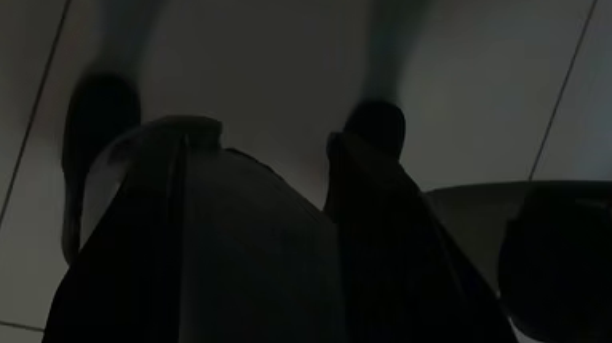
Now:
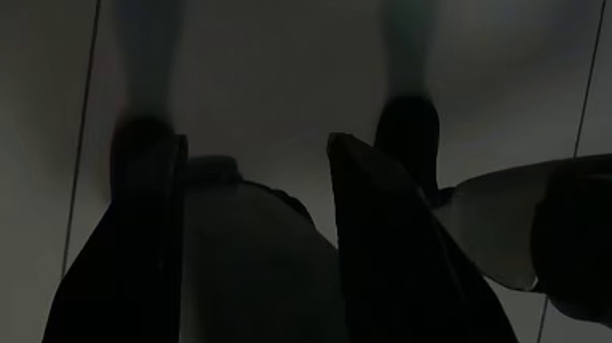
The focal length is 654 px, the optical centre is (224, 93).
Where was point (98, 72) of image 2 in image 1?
[73, 20]
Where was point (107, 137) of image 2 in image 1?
[71, 89]
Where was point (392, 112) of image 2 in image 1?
[362, 114]
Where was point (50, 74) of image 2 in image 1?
[22, 12]
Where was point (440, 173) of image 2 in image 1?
hidden
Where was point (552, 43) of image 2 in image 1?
[525, 75]
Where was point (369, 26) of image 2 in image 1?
[355, 24]
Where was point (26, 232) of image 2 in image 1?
out of view
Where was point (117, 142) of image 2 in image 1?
[80, 96]
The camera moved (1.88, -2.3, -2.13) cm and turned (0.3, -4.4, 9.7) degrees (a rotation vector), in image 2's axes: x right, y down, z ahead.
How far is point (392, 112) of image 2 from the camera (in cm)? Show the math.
In image 1: (362, 114)
Lens distortion: small
With the camera's turn undone = (362, 114) rotated by (-0.3, 4.4, -9.7) degrees = (417, 90)
Parallax in x = 417 - 392 = 25 px
Pixels from centre = 417 - 224 = 193 px
Depth = (focal length * move right - pixels from centre * move ahead) / parallax = (654 * 1.88 - 193 * (-2.13)) / 25 = (1229.52 - (-411.09)) / 25 = 1640.61 / 25 = 65.6 cm
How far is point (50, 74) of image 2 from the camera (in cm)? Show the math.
In image 1: (22, 12)
Lens distortion: small
With the camera's turn undone = (22, 12) rotated by (-0.3, 4.4, -9.7) degrees = (66, 47)
Parallax in y = 47 - 74 = -27 px
Pixels from centre = 47 - 93 = -46 px
Depth = (focal length * move down - pixels from centre * move ahead) / parallax = (654 * (-2.3) - (-46) * (-2.13)) / (-27) = (-1504.2 - 97.98) / (-27) = -1602.18 / (-27) = 59.3 cm
